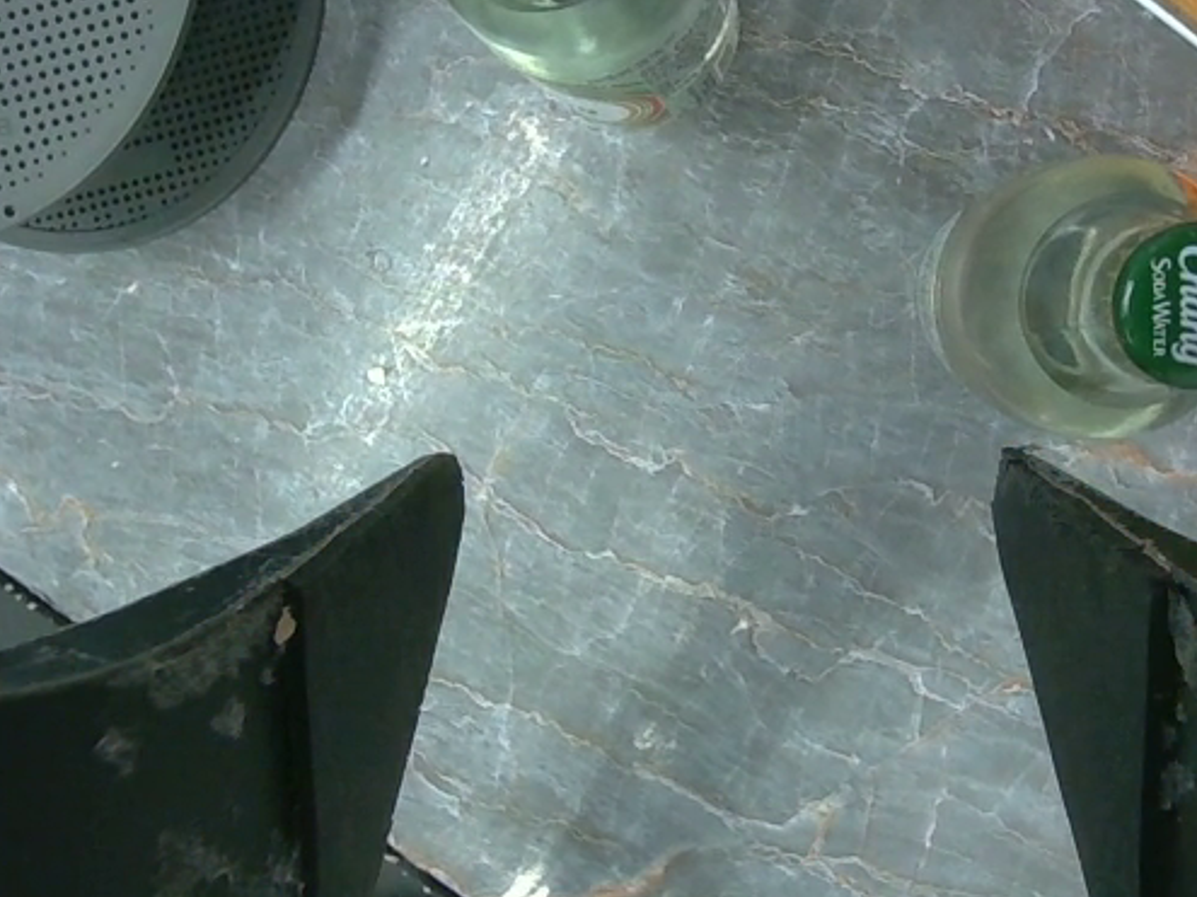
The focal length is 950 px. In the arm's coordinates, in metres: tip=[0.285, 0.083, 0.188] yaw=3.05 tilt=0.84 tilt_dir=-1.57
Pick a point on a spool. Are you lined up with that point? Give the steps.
Spool: at (114, 1)
Spot straight below the gripper: (778, 391)
Error right in the image: about -0.186 m
Error up in the image: about 0.118 m
Image right, in the arm's axes = (cos(yaw), sin(yaw)) = (cos(3.05), sin(3.05)) = (-0.996, 0.091)
Image up, in the arm's axes = (-sin(yaw), cos(yaw)) = (-0.091, -0.996)
Move = error right * image right + error up * image up = -0.186 * (-0.996, 0.091) + 0.118 * (-0.091, -0.996) = (0.175, -0.134) m
Target = tip + move = (0.285, 0.083) + (0.175, -0.134) = (0.460, -0.051) m
Distance to move = sqrt(0.175^2 + (-0.134)^2) = 0.220 m
Lined up (within 0.02 m)? 0.220 >= 0.02, so no
